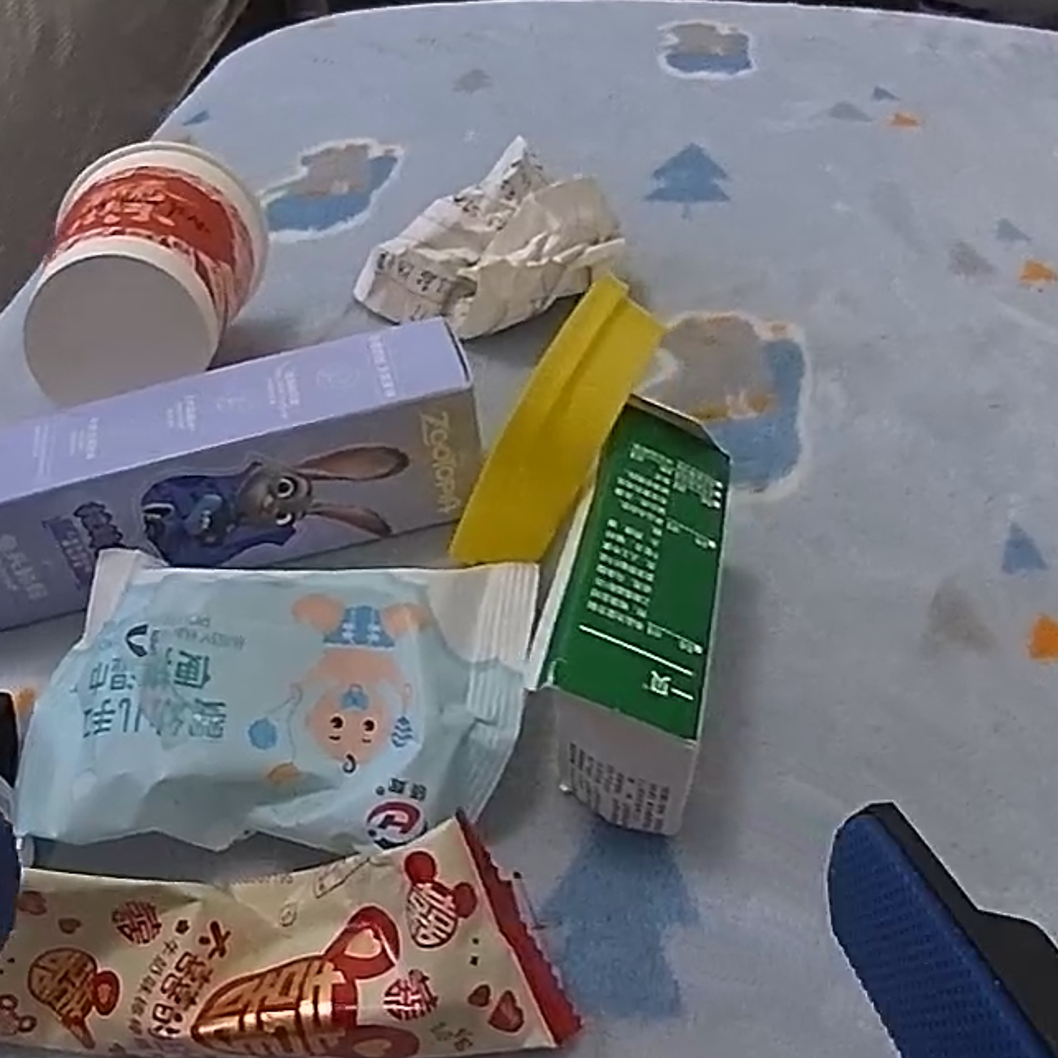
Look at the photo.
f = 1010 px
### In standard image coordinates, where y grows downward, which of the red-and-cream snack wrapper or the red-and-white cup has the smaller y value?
the red-and-white cup

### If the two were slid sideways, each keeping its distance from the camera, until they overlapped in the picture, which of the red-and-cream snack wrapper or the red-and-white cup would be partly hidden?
the red-and-white cup

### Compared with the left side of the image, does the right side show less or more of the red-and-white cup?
less

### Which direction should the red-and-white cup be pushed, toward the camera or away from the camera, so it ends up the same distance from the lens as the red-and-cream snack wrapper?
toward the camera

